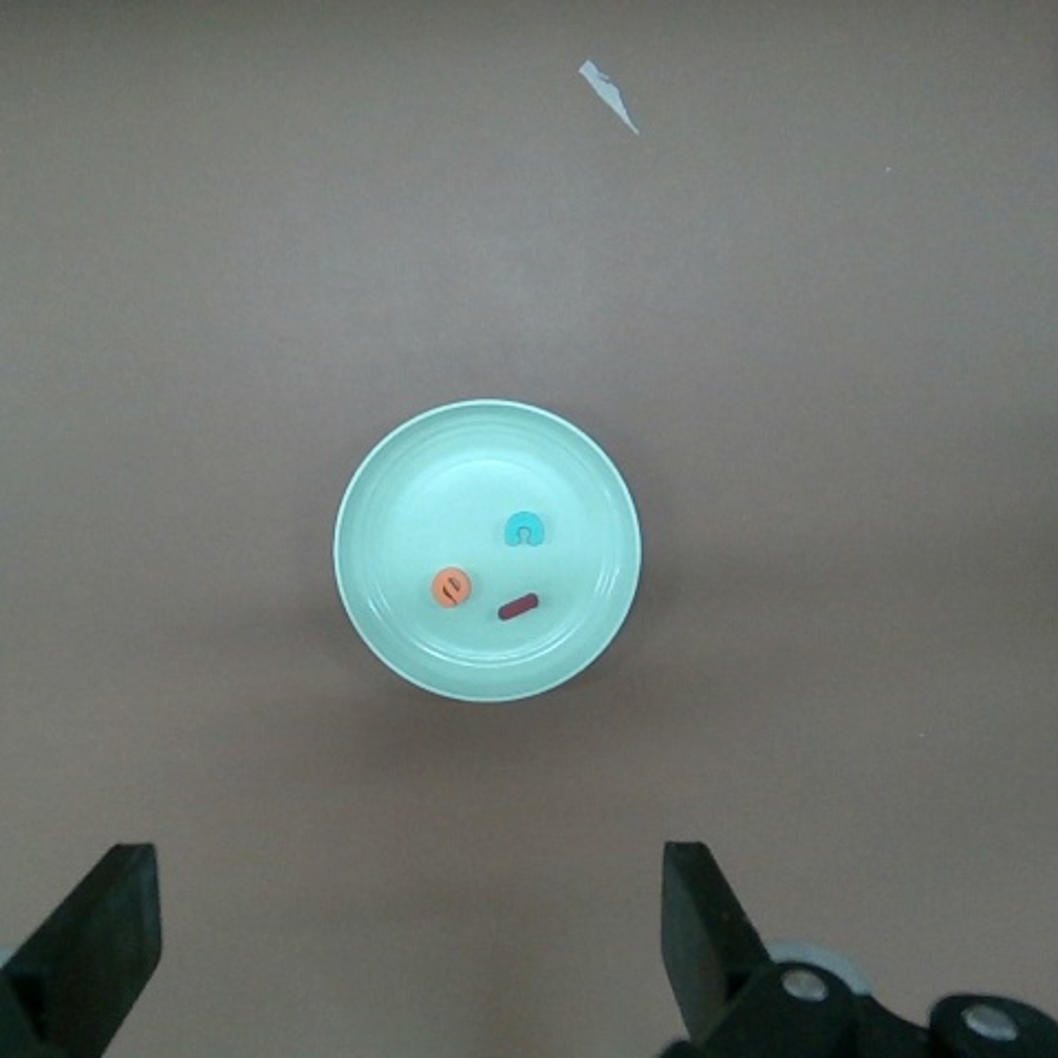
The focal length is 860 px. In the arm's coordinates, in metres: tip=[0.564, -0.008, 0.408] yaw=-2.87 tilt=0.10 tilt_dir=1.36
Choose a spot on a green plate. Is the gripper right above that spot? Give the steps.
Green plate: at (439, 490)
Going straight down, the gripper lands at: (479, 526)
Gap right in the image ≈ -0.026 m
Gap up in the image ≈ 0.025 m
Image right, in the arm's axes = (cos(yaw), sin(yaw)) = (cos(-2.87), sin(-2.87)) = (-0.963, -0.268)
Image up, in the arm's axes = (-sin(yaw), cos(yaw)) = (0.268, -0.963)
Move = gap right · image right + gap up · image up = -0.026 · (-0.963, -0.268) + 0.025 · (0.268, -0.963) = (0.032, -0.017) m
Target = tip + move = (0.564, -0.008) + (0.032, -0.017) = (0.596, -0.025) m
Distance to move = √(0.032² + (-0.017)²) = 0.036 m
Lined up (within 0.02 m)? 0.036 ≥ 0.02, so no
